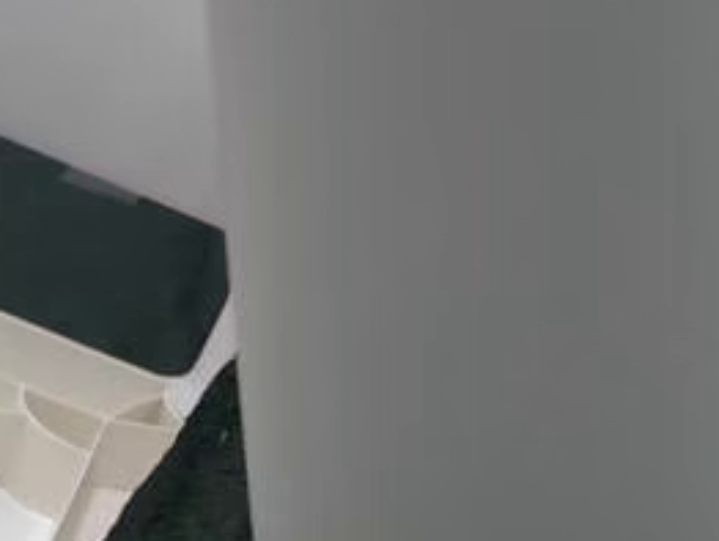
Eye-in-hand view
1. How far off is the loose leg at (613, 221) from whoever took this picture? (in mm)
Depth: 57 mm.
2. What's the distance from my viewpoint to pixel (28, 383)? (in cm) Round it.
52 cm from the camera.
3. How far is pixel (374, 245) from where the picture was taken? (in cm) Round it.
Its depth is about 6 cm.
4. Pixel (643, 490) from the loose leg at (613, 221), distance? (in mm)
approx 15 mm
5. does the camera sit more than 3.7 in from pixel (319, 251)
no
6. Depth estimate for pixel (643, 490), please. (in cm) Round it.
Roughly 6 cm from the viewpoint.
